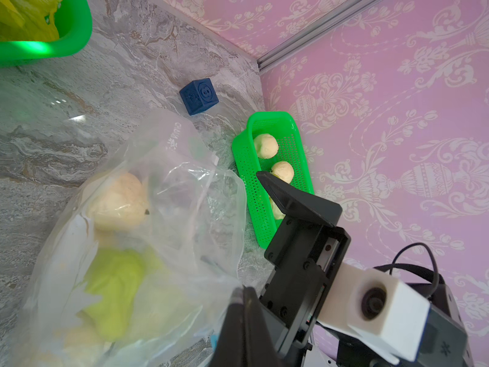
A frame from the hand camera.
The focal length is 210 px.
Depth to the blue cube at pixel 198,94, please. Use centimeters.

43.4 cm

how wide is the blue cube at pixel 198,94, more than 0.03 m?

Yes

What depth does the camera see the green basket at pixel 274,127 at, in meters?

0.660 m

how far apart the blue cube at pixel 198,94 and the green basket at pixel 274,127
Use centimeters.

29.7 cm

